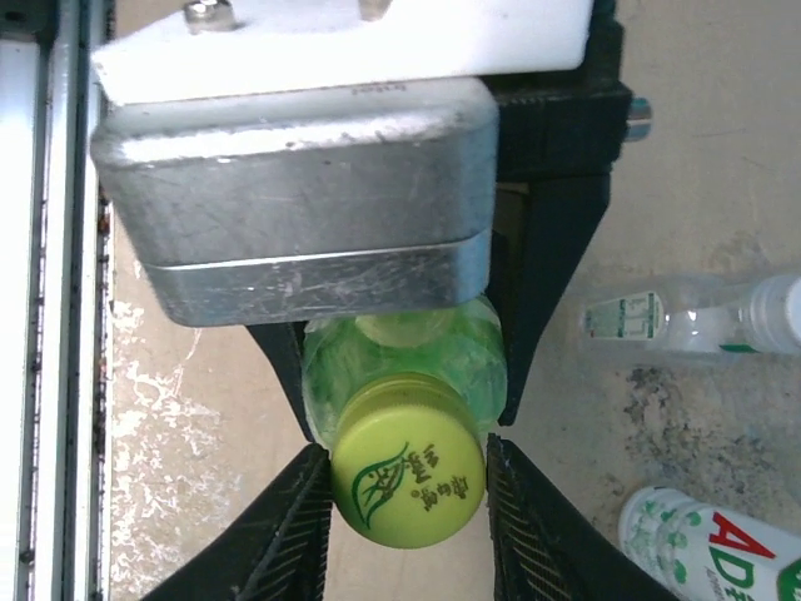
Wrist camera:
Farther from the gripper's fingertips: the white bottle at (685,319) or the yellow-green cap at (407,460)?
The white bottle

When the white cap at (774,309) is the comparison point, does the yellow-green cap at (407,460) sit closer to the camera or farther from it?
Closer

Which vertical direction in the frame gets the yellow-green cap at (407,460) over to the white cap at (774,309)?
Up

Seen from the wrist camera, is moving the white cap at (774,309) toward the yellow-green cap at (407,460) a move to the right or to the left?
Left

